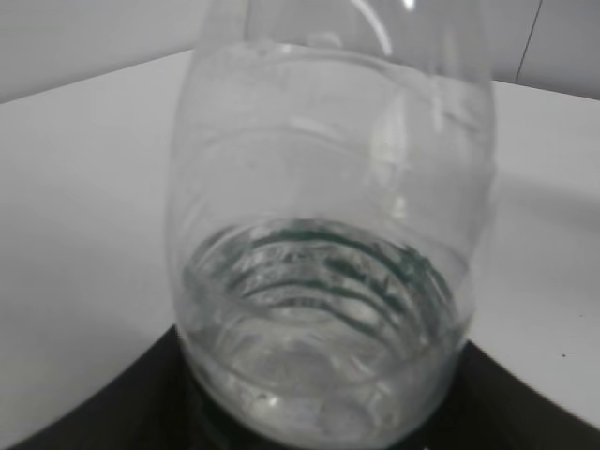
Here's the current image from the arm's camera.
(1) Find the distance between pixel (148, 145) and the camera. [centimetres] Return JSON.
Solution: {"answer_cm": 33.4}
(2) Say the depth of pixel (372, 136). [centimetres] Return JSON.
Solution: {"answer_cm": 35.9}
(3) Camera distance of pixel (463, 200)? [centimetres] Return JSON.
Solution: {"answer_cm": 28.9}
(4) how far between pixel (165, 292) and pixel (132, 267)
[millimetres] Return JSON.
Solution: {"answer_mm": 25}
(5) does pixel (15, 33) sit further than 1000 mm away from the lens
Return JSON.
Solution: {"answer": false}
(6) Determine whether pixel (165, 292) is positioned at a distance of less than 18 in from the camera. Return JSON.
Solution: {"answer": true}
